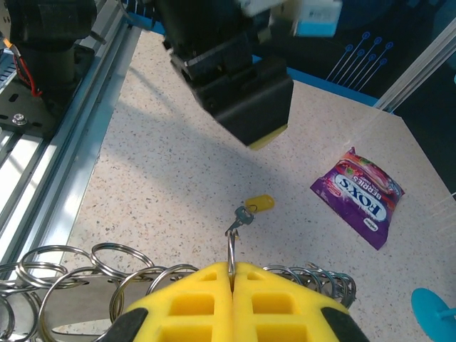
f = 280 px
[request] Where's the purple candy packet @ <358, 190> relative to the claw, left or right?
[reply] right
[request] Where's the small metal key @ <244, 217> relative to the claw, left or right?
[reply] right
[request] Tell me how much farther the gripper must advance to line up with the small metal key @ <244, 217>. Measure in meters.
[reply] 0.233 m
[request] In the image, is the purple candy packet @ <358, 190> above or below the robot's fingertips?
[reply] above
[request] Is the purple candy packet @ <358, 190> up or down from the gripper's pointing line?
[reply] down
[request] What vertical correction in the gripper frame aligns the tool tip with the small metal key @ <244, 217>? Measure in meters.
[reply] 0.140 m down
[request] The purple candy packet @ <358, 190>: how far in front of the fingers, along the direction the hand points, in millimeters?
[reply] 322 mm
